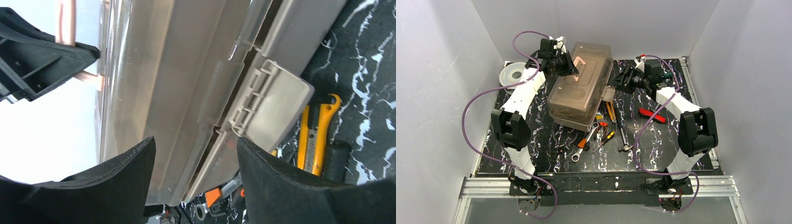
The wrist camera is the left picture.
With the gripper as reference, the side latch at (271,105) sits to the right.
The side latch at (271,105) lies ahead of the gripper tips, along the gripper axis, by 5.1 cm.
